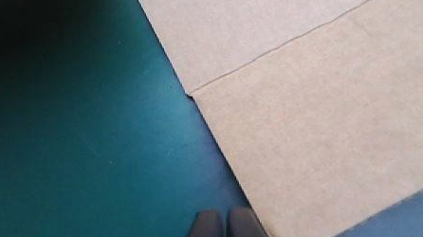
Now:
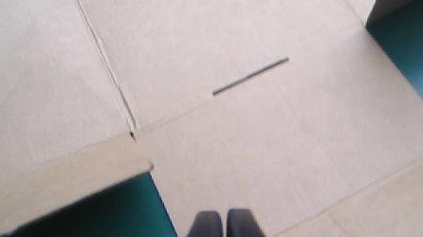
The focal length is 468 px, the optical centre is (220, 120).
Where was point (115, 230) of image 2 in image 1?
[86, 43]
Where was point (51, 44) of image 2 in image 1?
out of view
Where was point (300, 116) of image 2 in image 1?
out of view
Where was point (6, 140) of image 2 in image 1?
out of view
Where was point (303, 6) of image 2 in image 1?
out of view
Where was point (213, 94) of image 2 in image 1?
out of view
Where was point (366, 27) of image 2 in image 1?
out of view
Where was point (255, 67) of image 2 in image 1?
out of view
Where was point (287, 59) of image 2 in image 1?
out of view
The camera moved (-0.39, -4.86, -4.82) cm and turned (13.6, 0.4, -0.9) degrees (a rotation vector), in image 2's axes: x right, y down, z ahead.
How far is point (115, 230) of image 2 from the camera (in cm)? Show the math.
In image 1: (86, 43)
Lens distortion: small
With the camera's turn undone = (86, 43) rotated by (-13.6, -0.4, 0.9) degrees = (84, 153)
Parallax in y = 153 − 230 = -77 px
Pixels from centre = 153 − 120 = 33 px
Depth = (focal length × move down − pixels from centre × move ahead) / parallax = (468 × (-4.86) − 33 × (-4.82)) / (-77) = (-2274.48 − (-159.06)) / (-77) = -2115.42 / (-77) = 27.5 cm
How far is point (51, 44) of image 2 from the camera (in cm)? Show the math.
In image 1: out of view, so can't triangulate
Depth by eye ≈ 33.8 cm
